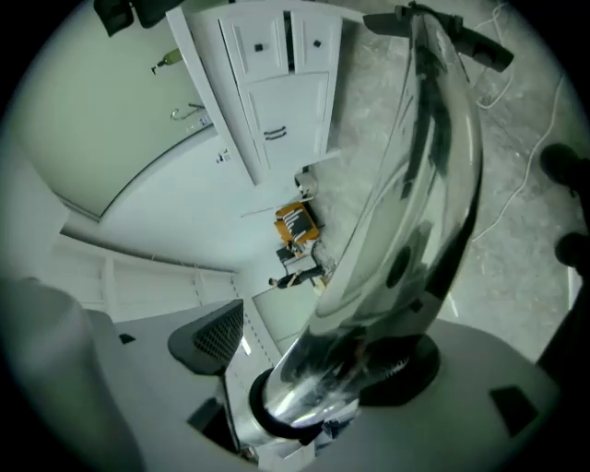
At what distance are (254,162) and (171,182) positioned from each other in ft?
2.97

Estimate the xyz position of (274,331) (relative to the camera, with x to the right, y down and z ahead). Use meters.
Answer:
(-0.722, 3.195, 4.094)

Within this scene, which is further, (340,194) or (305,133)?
(340,194)

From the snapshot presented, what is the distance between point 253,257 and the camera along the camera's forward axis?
13.369 feet

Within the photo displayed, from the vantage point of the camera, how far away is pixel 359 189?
1031 mm

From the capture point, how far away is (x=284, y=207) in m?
2.31

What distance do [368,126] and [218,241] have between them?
8.302 ft

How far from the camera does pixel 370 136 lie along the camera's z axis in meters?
0.67

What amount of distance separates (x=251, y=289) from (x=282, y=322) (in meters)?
1.50

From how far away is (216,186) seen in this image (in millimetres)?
1307

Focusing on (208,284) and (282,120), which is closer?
(282,120)

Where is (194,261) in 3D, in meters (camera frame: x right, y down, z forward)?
(-2.060, 0.522, 2.438)

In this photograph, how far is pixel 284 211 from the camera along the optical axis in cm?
228.8

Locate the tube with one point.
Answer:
(415, 212)

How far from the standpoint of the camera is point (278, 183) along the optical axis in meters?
1.76

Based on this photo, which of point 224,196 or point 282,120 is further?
point 224,196

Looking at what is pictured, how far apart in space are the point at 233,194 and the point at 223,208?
27.8cm

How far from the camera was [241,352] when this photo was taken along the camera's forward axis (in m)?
2.66
